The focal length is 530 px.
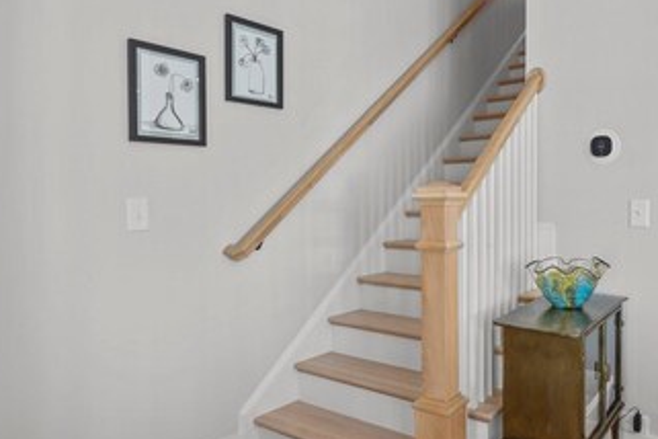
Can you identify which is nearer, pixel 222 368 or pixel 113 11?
pixel 113 11

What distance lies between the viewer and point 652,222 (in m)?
2.10

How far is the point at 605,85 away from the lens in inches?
86.7

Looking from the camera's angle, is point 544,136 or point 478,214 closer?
point 478,214

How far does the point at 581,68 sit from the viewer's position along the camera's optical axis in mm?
2276

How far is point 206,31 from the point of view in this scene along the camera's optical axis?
7.50 ft

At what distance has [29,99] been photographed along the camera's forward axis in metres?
1.90

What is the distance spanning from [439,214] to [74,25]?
54.8 inches

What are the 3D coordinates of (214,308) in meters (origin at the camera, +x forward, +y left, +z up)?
(2.40, 0.45, -0.37)

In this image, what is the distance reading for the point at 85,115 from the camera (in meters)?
2.01

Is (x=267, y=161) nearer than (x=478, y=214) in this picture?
No

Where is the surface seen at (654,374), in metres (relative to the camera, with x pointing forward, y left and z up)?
(2.15, -1.46, -0.69)

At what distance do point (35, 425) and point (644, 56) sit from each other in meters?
2.69

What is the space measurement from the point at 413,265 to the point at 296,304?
0.70 meters

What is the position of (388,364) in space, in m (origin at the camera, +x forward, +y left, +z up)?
(2.54, -0.31, -0.68)

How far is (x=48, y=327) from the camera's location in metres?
1.99

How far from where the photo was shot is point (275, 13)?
253 cm

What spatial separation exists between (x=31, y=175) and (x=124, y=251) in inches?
15.4

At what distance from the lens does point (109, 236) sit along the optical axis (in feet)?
6.87

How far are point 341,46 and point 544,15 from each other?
1.07 m

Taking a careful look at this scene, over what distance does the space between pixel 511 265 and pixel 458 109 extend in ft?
5.90
